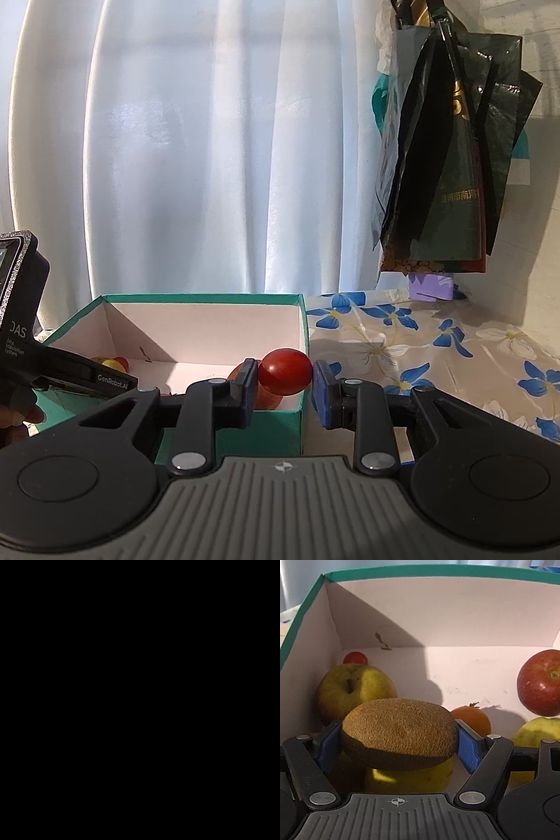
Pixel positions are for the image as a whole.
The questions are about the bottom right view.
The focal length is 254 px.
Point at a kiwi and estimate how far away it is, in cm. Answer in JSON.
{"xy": [399, 734], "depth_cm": 11.7}
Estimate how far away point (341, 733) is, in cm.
12.5
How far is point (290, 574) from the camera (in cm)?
34.8
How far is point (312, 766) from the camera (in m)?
0.077
